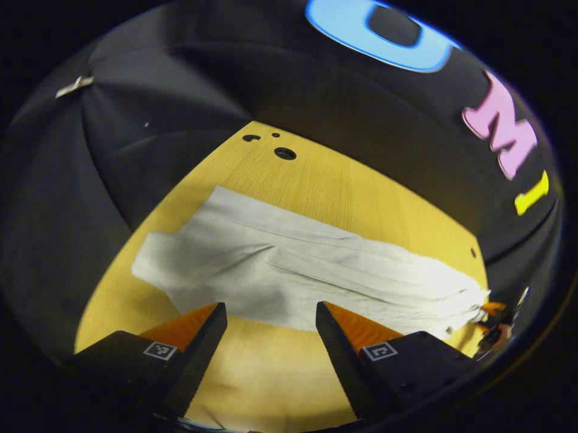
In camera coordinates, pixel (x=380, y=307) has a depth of 23.7 centimetres.
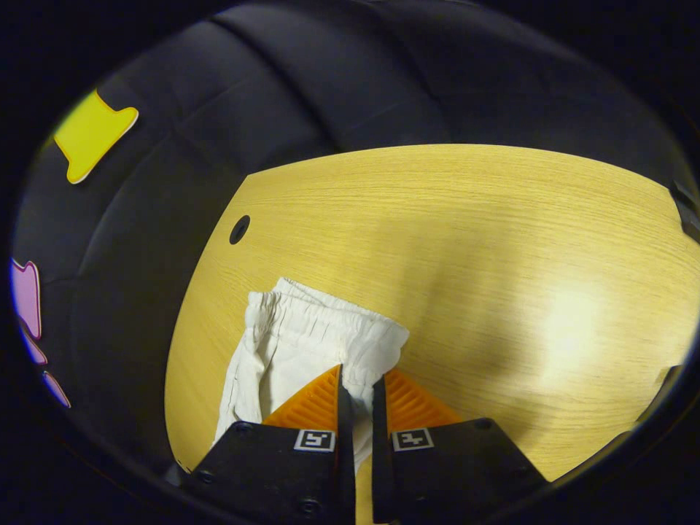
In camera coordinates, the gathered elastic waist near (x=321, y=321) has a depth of 15.8 centimetres.
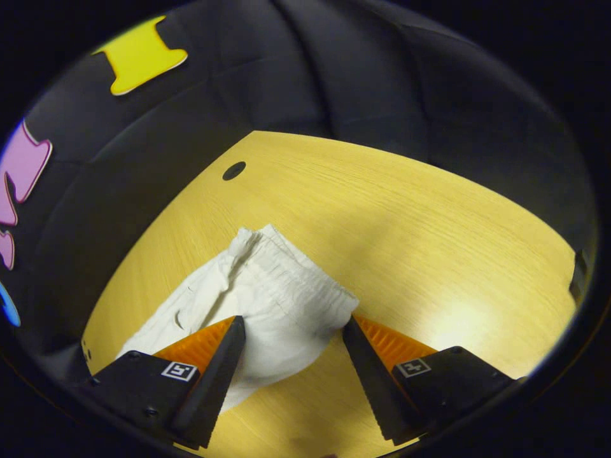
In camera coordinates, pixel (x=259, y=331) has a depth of 13.6 centimetres.
